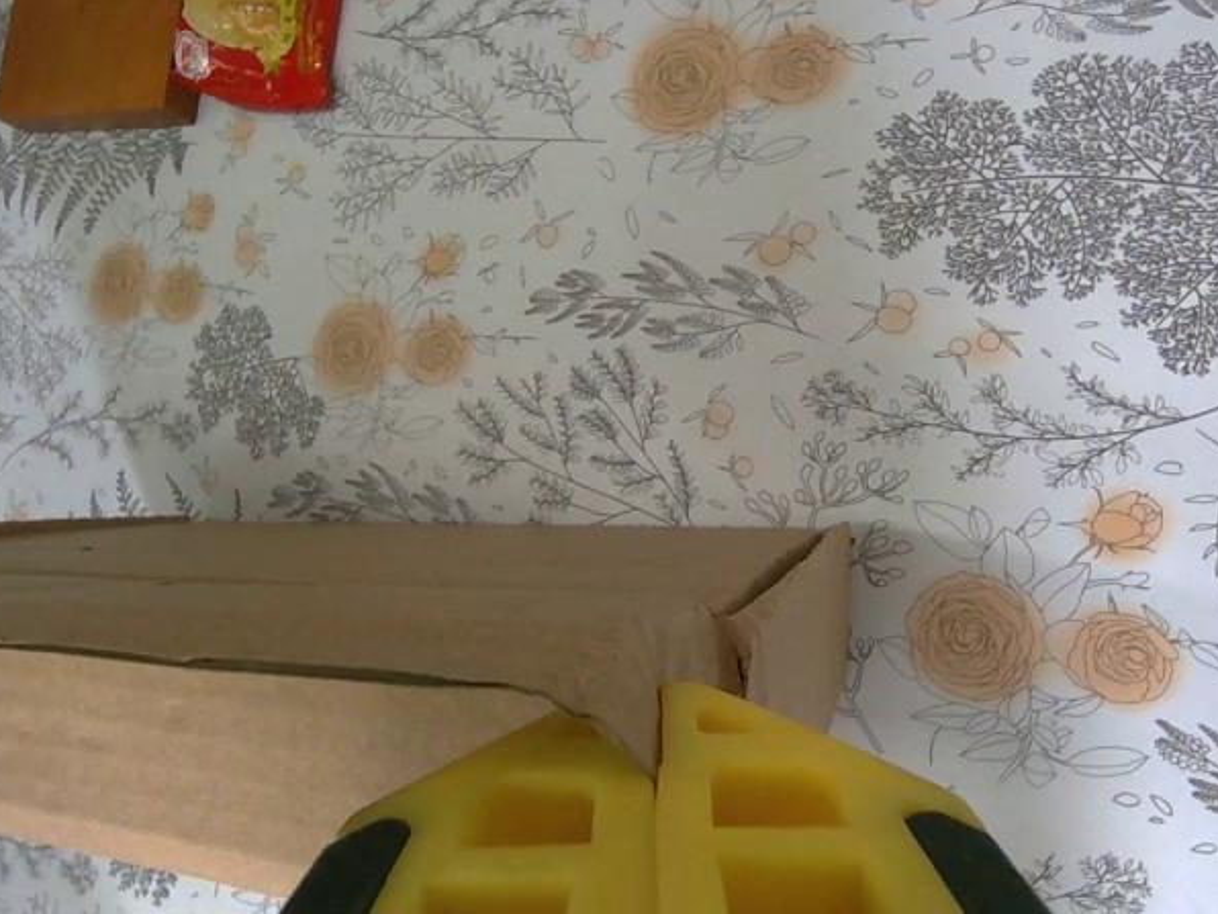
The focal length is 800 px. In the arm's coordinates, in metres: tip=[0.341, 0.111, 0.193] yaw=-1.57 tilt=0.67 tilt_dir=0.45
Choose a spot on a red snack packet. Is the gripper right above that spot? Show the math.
Red snack packet: pixel (260, 9)
Where the gripper would land: (829, 608)
Offset right in the picture ≈ -0.231 m
Offset up in the picture ≈ 0.260 m
Picture right, in the arm's axes = (cos(yaw), sin(yaw)) = (cos(-1.57), sin(-1.57)) = (0.001, -1.000)
Picture up, in the arm's axes = (-sin(yaw), cos(yaw)) = (1.000, 0.001)
Move = offset right × picture right + offset up × picture up = -0.231 × (0.001, -1.000) + 0.260 × (1.000, 0.001) = (0.260, 0.231) m
New position = tip + move = (0.341, 0.111) + (0.260, 0.231) = (0.601, 0.342) m
Length of the move = √(0.260² + 0.231²) = 0.348 m
Lined up (within 0.02 m)? 0.348 ≥ 0.02, so no
